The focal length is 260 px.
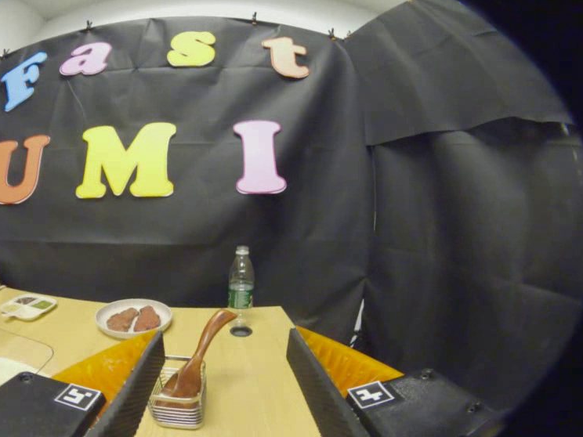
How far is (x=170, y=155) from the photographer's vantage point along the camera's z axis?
0.752 meters

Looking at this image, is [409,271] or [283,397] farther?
[409,271]

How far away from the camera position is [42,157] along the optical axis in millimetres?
526

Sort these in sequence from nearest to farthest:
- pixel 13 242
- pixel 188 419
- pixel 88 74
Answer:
1. pixel 188 419
2. pixel 13 242
3. pixel 88 74

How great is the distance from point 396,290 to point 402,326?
0.151 metres

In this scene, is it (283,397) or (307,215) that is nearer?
(283,397)

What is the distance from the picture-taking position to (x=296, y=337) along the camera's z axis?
0.135 meters

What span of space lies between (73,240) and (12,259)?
290 millimetres

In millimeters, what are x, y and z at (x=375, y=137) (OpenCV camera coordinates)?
(355, -360, 916)

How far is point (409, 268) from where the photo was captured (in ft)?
2.567

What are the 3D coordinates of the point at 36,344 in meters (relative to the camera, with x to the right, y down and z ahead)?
(-0.516, 0.312, 0.247)

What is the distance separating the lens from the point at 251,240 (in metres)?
0.837

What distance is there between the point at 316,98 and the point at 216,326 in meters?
0.953

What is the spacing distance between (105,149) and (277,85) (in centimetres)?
71.2

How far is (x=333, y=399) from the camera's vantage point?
0.237 ft

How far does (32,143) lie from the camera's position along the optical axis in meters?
0.493

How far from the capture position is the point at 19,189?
18.69 inches

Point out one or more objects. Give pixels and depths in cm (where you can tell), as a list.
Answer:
- small divided dish [27,306]: 36.2 cm
- wooden spoon [202,352]
- water bottle [239,282]
- wire chopstick holder [178,403]
- wooden table [252,435]
